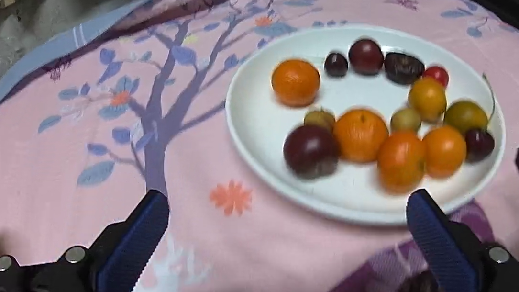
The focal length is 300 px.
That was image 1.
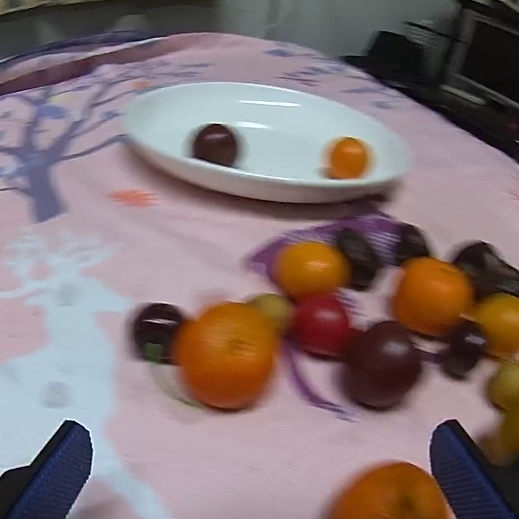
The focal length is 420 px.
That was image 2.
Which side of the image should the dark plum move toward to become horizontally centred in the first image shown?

Left.

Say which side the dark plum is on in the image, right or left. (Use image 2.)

Left.

